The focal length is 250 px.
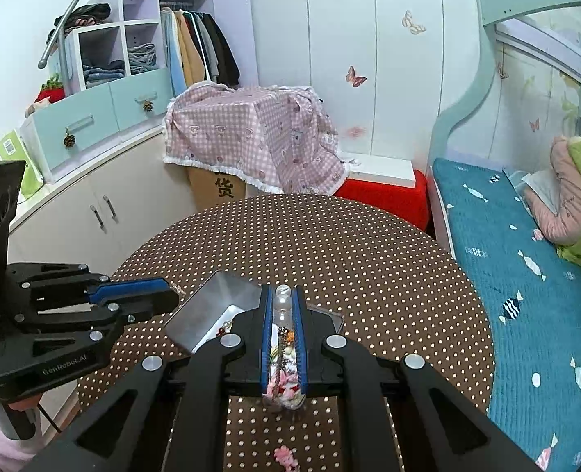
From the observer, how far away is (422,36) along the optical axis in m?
0.924

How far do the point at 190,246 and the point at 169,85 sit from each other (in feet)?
3.485

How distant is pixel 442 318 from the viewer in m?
0.263

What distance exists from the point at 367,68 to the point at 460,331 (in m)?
1.444

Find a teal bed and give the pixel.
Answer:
(527, 291)

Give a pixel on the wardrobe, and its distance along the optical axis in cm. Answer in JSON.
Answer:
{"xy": [183, 53], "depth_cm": 93.9}

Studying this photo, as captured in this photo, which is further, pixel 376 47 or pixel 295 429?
pixel 376 47

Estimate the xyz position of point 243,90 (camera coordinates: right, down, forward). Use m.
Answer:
(-0.258, -0.814, 1.232)

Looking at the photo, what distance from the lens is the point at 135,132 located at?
3.037 ft

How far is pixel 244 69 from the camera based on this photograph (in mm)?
1320

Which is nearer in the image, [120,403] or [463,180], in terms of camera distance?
[120,403]

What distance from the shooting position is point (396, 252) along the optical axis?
0.363 metres

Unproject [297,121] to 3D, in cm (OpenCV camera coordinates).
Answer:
(3.8, -56.1, 116.1)

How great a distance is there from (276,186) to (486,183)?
1155 mm

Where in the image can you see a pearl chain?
[282,303]

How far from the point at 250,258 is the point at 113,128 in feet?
3.112

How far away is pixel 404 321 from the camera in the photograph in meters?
0.269

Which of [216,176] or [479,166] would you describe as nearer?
[216,176]

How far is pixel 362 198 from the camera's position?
1339 millimetres

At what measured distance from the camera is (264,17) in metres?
1.112
